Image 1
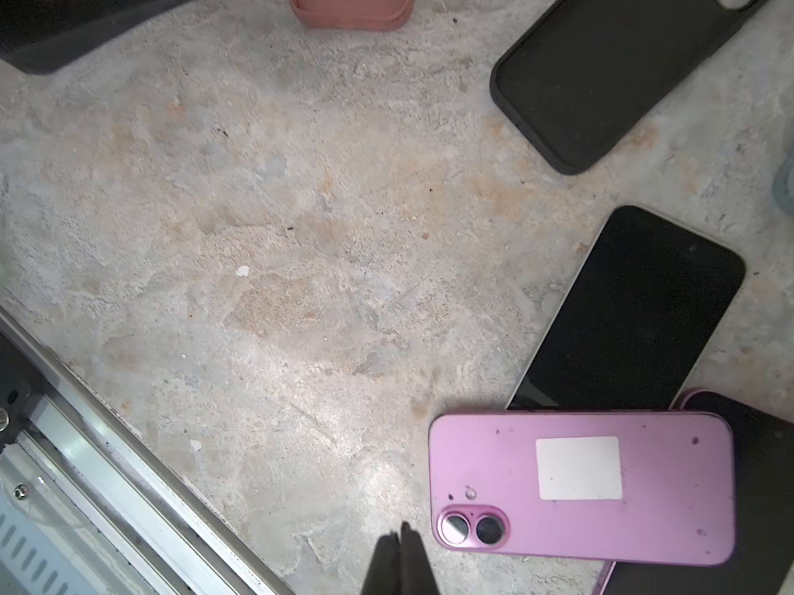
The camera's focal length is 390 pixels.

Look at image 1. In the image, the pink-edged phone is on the right.
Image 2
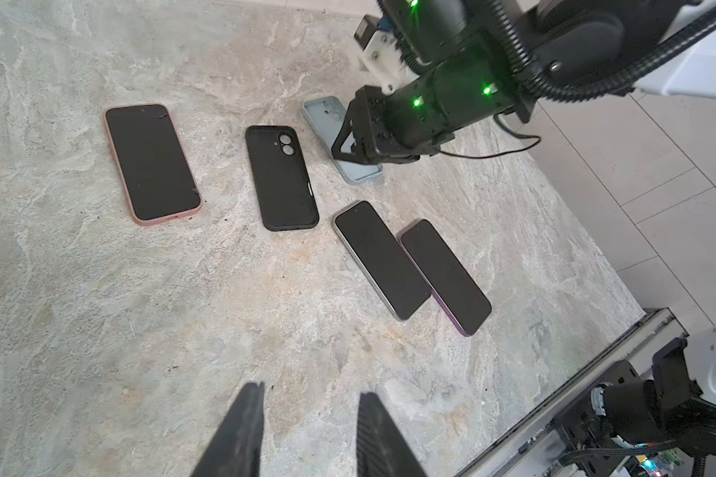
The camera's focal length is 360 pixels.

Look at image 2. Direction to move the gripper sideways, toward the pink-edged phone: left.
